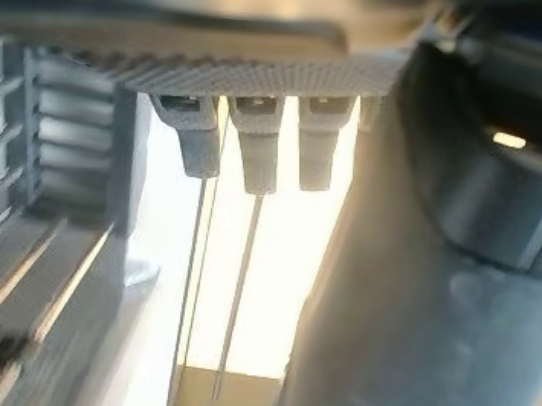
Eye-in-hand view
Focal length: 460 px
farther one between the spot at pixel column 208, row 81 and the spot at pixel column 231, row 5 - the spot at pixel column 208, row 81
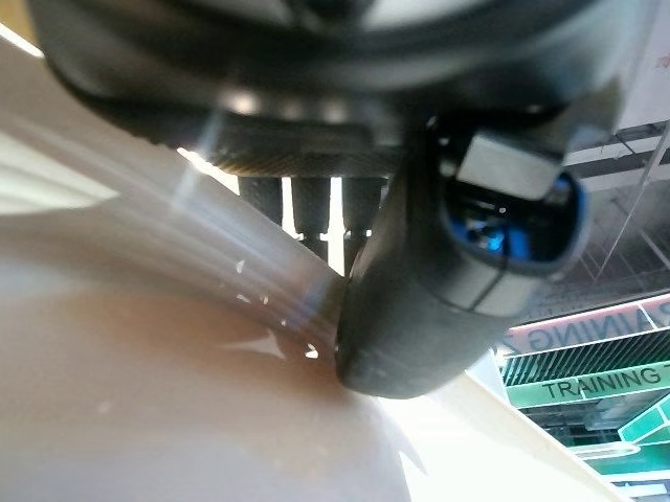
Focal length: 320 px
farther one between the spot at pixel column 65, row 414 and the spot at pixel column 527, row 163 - the spot at pixel column 65, row 414
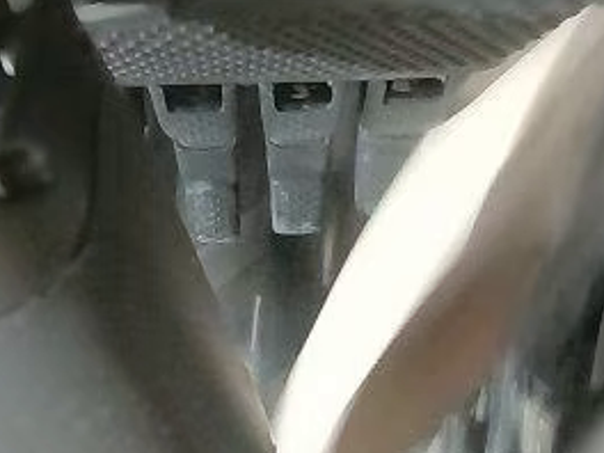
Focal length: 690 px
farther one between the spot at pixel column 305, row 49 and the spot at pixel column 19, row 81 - the spot at pixel column 305, row 49
